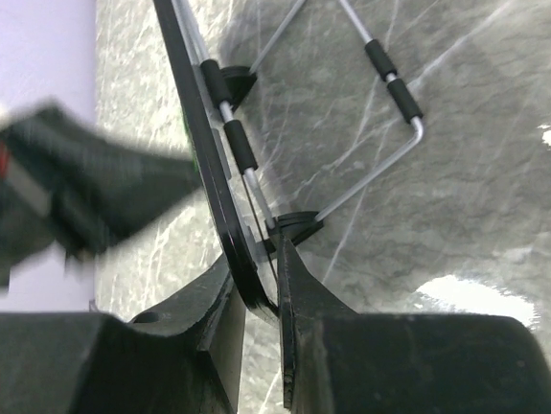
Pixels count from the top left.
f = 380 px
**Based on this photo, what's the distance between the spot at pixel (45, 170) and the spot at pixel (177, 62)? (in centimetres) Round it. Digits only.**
15

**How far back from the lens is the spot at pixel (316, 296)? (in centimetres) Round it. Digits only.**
9

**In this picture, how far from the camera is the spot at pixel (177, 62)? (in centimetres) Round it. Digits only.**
11

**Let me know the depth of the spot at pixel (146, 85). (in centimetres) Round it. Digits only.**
54

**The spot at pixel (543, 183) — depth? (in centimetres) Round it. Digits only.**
17

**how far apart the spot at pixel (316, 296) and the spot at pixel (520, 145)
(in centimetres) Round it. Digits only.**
15

